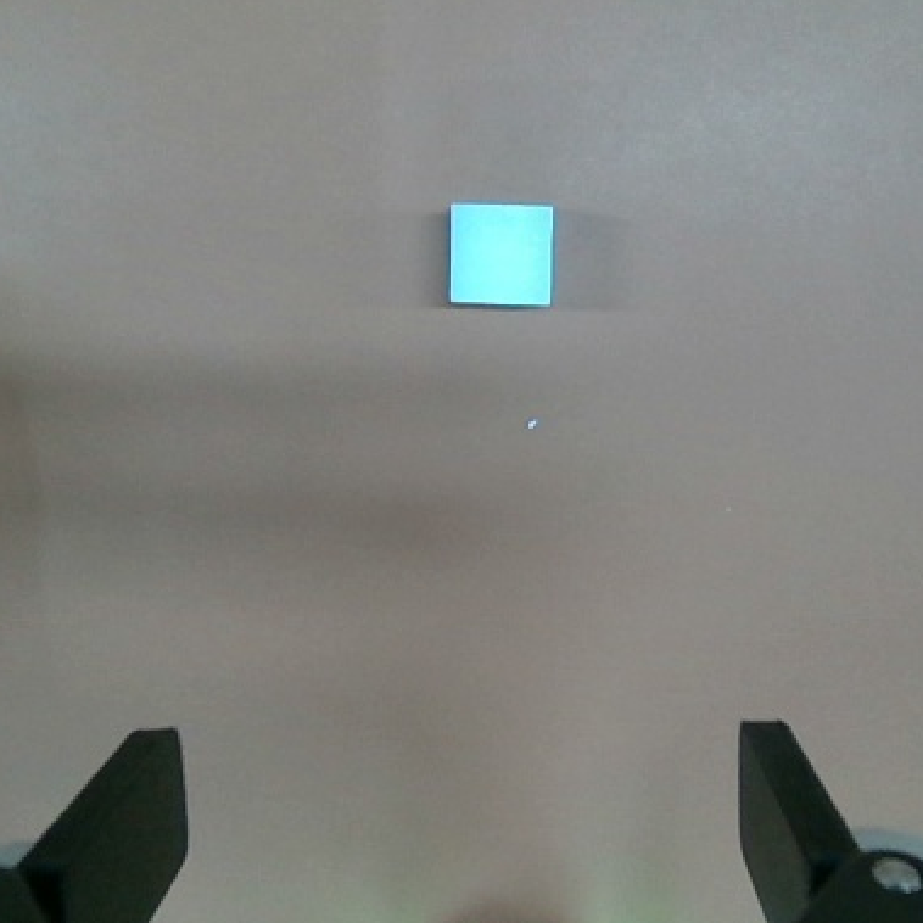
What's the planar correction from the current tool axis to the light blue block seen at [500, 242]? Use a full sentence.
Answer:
The sideways and vertical offset from the gripper's axis to the light blue block seen at [500, 242] is 0.001 metres to the right and 0.105 metres up.
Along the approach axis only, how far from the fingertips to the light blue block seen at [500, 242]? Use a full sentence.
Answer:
The fingertips would come level with the light blue block seen at [500, 242] after a forward move of 0.408 metres.
